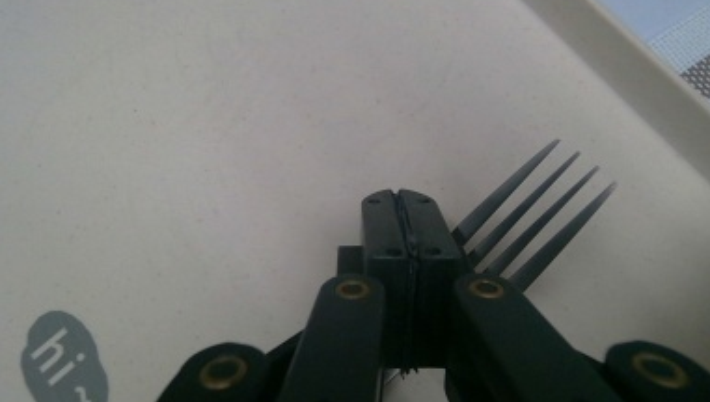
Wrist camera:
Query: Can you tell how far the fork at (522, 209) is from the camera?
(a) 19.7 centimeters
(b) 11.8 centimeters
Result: (b)
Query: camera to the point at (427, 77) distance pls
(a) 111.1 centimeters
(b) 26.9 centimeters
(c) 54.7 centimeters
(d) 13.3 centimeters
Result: (d)
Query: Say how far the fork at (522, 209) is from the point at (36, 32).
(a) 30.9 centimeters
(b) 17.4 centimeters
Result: (b)
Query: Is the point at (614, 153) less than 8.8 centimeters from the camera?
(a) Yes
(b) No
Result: (b)
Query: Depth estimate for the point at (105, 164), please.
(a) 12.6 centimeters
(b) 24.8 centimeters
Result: (a)
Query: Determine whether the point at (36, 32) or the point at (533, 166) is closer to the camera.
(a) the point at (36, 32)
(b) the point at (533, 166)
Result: (b)
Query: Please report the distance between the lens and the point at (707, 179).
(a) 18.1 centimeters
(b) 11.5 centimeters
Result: (b)
